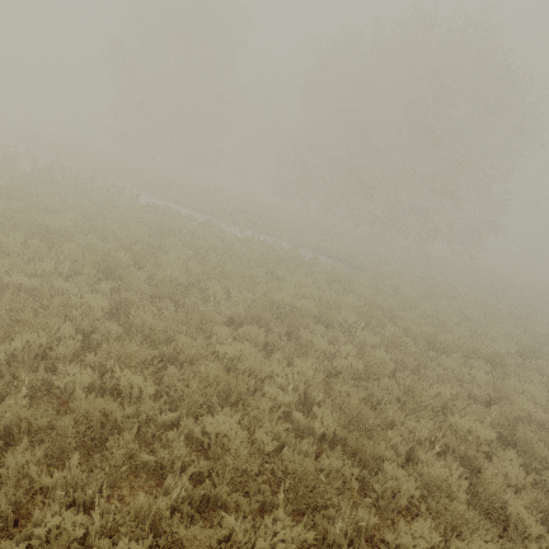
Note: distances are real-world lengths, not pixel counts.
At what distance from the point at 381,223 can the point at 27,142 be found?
30.2 metres

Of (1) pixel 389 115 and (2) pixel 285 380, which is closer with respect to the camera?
(2) pixel 285 380

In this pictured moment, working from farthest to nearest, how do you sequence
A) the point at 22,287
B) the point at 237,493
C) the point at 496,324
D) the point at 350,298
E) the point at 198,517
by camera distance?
the point at 496,324, the point at 350,298, the point at 22,287, the point at 237,493, the point at 198,517

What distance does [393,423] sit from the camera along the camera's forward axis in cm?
656

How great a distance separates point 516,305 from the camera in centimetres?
2263

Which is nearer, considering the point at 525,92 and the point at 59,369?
the point at 59,369

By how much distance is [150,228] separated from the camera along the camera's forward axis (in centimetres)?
1442

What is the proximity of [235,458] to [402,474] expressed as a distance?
6.66 feet

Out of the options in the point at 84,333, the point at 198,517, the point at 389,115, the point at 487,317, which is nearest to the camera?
the point at 198,517

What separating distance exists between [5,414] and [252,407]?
9.08 feet

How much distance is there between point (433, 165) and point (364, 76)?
911 centimetres

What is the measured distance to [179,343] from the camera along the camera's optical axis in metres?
6.67

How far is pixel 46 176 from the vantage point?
56.8 ft

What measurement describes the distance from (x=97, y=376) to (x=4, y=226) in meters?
6.45

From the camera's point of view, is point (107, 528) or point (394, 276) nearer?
point (107, 528)

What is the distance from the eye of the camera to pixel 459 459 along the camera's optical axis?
239 inches

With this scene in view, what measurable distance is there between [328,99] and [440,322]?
31.2 m

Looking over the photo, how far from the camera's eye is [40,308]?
21.6ft

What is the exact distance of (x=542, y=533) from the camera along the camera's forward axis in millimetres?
4635

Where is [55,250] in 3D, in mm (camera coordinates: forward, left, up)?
(9465, 5208, 552)

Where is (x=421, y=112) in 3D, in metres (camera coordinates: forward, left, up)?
(28.13, -9.80, 10.83)

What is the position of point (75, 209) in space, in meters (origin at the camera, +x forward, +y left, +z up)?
(14.28, 7.09, 2.32)

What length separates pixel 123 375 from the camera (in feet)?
17.2
